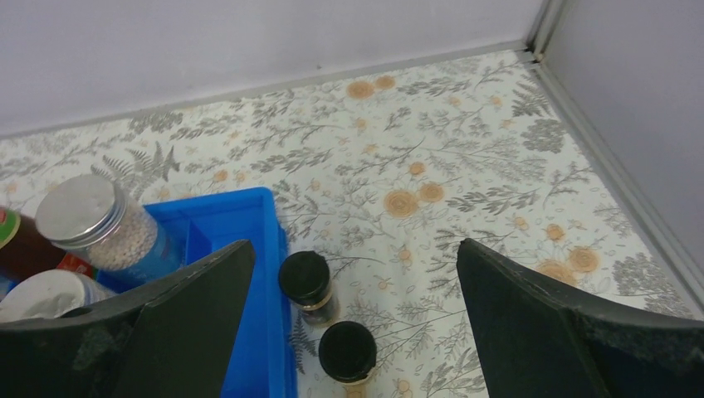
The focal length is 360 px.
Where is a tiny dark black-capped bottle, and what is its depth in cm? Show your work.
Pixel: (304, 273)
Opposite edges: (286, 295), (332, 283)
Span in the image = sqrt((332 - 286)**2 + (295 - 283)**2) = 48 px
Real span ~ 3.6 cm
Distance from the camera = focal length * real span / span in the image = 360 * 3.6 / 48 = 27.0 cm
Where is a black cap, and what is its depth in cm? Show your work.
Pixel: (348, 344)
Opposite edges: (319, 351), (376, 351)
Span in the image = 376 - 319 = 57 px
Real span ~ 4.0 cm
Distance from the camera = focal length * real span / span in the image = 360 * 4.0 / 57 = 25.3 cm
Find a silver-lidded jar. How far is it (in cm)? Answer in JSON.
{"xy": [94, 221], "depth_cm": 25.4}
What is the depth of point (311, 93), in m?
0.536
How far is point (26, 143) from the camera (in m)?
0.514
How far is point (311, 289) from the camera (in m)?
0.272
